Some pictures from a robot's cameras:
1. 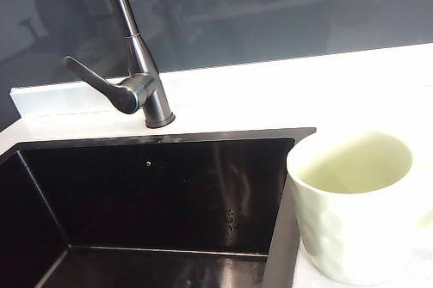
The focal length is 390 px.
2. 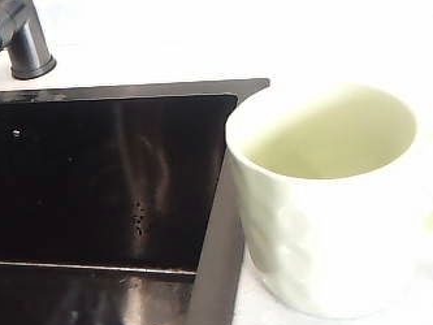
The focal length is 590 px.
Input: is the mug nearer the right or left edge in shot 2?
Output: right
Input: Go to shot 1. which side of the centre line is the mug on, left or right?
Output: right
